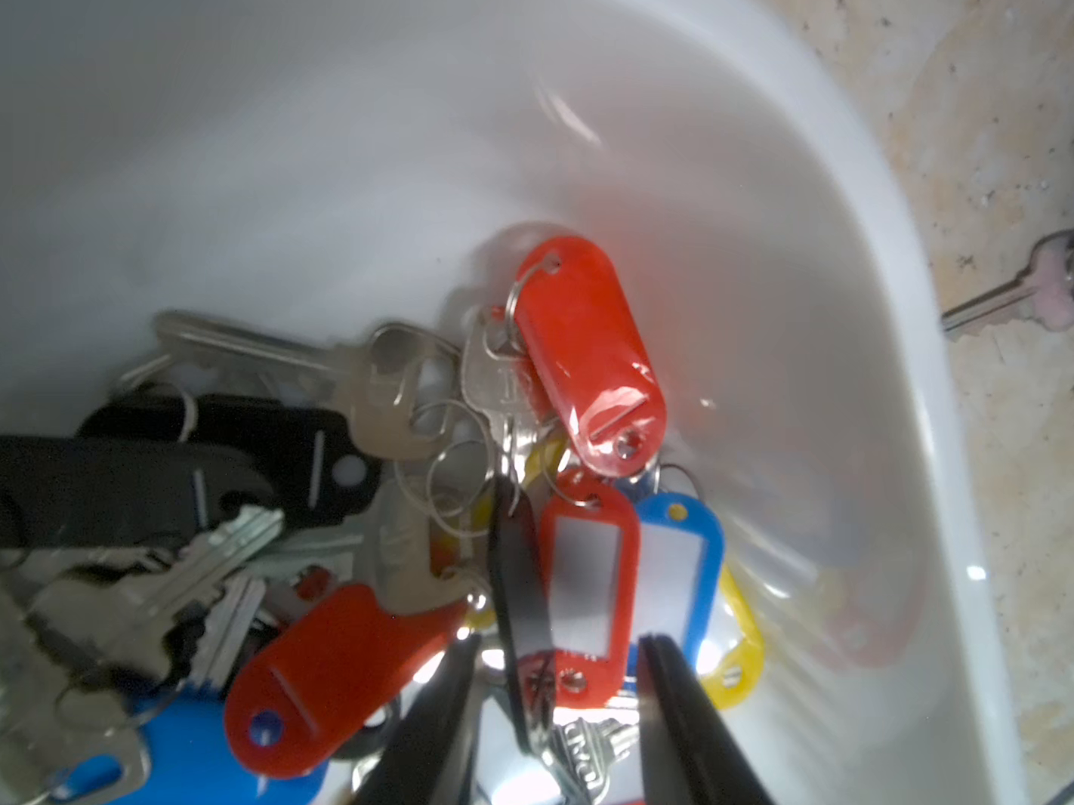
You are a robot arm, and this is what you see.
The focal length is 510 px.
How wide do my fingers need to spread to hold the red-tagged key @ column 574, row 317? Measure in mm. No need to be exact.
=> 21 mm
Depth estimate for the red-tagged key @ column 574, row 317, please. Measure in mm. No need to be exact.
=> 97 mm
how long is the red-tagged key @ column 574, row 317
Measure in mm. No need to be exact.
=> 47 mm
